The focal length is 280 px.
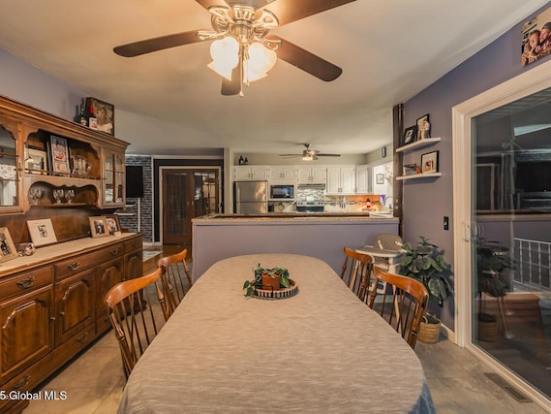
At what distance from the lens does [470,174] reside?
7.57ft

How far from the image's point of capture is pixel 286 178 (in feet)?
22.5

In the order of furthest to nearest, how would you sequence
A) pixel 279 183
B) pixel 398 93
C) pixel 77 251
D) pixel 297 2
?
pixel 279 183, pixel 398 93, pixel 77 251, pixel 297 2

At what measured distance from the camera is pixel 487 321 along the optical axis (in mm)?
2262

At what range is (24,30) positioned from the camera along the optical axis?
186 centimetres

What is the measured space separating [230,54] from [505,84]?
181 cm

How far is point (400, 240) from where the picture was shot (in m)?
3.07

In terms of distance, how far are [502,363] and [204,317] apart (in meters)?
2.25

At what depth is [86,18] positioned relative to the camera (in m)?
1.75

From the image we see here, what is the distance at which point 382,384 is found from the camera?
0.77 m

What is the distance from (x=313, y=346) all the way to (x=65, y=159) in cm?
279

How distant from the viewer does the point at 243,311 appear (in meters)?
1.23

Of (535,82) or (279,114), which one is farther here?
(279,114)

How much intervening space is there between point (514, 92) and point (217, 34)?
1.89 m

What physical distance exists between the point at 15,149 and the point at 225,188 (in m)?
4.84

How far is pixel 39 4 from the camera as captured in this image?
1619 mm

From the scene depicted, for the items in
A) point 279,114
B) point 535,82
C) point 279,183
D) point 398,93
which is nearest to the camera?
point 535,82

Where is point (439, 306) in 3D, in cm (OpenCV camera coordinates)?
(157, 96, 270)

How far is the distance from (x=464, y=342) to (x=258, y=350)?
2.31 meters

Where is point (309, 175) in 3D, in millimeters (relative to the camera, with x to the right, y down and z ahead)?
(833, -760, 6921)

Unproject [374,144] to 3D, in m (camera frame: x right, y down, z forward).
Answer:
(2.04, -1.28, 5.83)

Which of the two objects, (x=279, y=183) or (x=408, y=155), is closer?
(x=408, y=155)

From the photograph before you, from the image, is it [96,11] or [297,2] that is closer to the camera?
[297,2]
